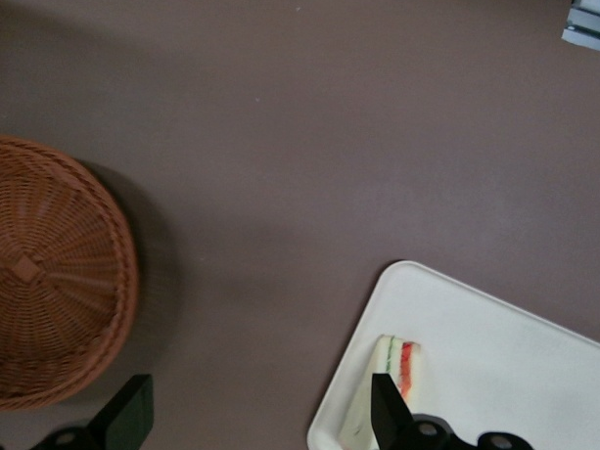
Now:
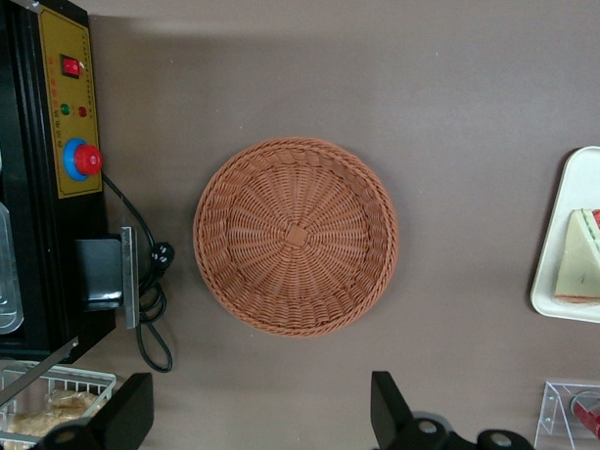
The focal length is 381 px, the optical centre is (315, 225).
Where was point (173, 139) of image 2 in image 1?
out of view
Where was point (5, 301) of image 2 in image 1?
out of view
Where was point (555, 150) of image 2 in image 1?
[375, 254]
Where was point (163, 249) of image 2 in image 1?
out of view
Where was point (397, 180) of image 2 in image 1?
[177, 236]
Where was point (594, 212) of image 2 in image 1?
[405, 345]
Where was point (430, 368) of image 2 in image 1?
out of view
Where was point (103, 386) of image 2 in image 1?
out of view
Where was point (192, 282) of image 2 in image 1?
out of view
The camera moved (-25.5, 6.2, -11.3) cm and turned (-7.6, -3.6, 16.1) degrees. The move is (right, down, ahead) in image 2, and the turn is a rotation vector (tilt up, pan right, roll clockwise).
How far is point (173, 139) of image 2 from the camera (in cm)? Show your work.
In image 1: out of view, so can't triangulate
Estimated depth ≈ 56.6 cm
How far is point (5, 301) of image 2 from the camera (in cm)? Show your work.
In image 1: out of view, so can't triangulate
Estimated depth ≈ 49.7 cm
